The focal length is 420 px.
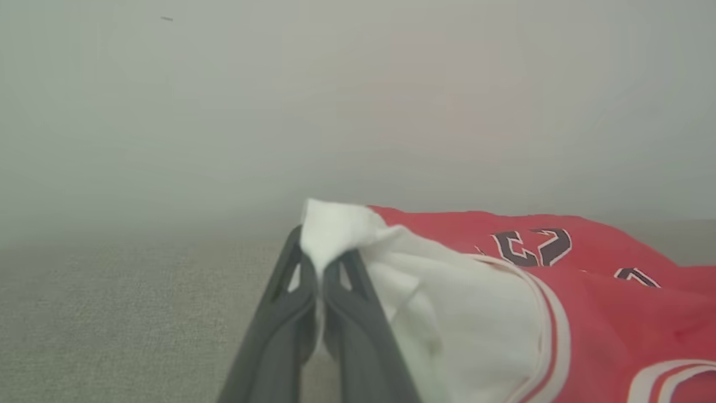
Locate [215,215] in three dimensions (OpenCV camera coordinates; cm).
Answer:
(-19.8, 1.9, 56.3)

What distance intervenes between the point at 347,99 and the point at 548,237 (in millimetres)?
270

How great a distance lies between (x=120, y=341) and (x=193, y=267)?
0.278ft

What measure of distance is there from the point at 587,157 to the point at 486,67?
217 mm

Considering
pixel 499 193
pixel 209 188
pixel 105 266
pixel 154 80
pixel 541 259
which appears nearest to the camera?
pixel 105 266

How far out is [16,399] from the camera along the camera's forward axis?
22.3 cm

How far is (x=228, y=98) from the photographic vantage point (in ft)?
1.58

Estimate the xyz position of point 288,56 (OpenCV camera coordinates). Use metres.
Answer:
(-0.079, -0.164, 0.467)

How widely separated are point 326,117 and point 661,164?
19.67 inches

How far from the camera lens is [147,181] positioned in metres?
0.53

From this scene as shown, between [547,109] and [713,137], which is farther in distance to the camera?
[713,137]

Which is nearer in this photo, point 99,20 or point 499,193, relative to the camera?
point 99,20

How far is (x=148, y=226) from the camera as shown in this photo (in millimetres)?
560

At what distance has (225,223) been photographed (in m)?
0.57

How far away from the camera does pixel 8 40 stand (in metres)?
0.41

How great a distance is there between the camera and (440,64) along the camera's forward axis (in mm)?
497

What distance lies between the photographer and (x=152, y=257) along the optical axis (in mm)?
344
